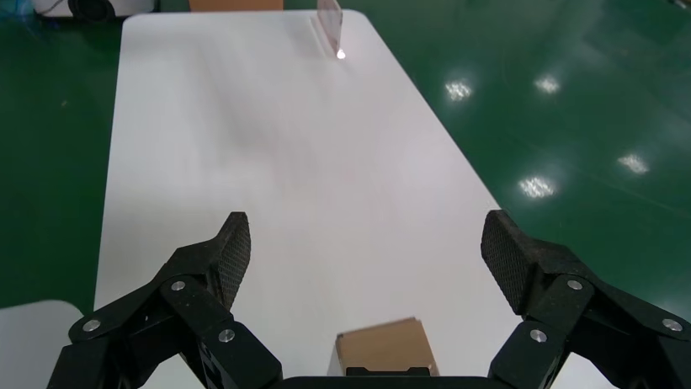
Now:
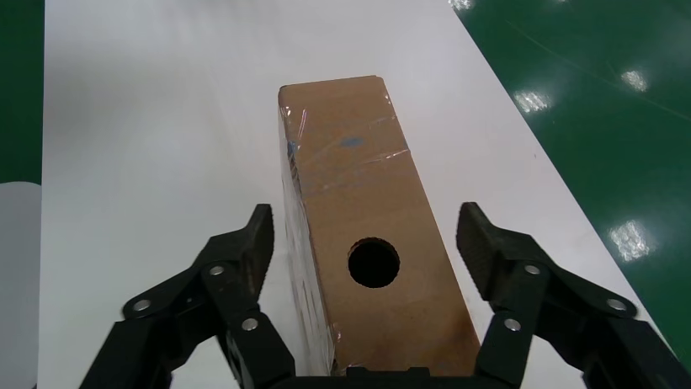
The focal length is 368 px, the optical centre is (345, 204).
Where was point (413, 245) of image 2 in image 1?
out of view
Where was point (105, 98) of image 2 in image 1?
[156, 244]
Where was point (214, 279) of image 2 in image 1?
on the gripper
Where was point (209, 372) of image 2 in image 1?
out of view
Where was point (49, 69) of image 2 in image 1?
[108, 219]
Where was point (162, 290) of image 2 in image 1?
on the gripper
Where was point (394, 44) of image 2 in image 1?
[407, 175]
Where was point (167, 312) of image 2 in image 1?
on the gripper
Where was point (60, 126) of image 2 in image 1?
[116, 274]
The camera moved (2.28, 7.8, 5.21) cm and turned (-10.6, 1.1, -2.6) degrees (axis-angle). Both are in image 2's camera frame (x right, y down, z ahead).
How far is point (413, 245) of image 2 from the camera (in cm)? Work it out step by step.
Same point in image 1: out of view, so can't triangulate
Estimated depth ≈ 14.1 cm
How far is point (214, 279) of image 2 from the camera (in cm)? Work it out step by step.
Same point in image 1: it moves with the camera, so can't triangulate
Estimated depth ≈ 10.5 cm
